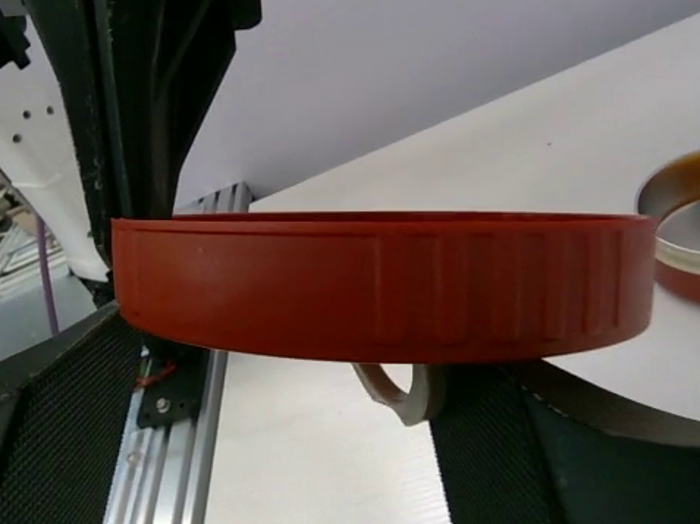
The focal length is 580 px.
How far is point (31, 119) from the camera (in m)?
0.431
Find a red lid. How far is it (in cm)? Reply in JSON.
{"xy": [352, 288], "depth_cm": 8.0}
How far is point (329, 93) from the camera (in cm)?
77.4
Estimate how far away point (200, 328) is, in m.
0.090
